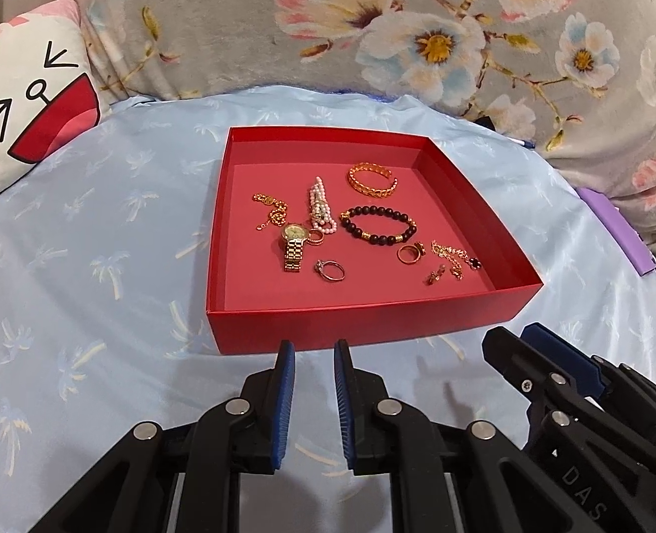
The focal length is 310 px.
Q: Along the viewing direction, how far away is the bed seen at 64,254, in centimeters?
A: Maybe 20.8 cm.
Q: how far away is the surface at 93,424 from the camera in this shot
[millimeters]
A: That's 127 mm.
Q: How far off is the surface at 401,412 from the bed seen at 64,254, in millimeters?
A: It's about 300 mm.
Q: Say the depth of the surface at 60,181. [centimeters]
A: 27.7 cm or so.
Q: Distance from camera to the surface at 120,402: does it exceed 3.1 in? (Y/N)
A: Y.
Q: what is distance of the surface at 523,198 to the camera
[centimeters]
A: That's 37.8 cm.
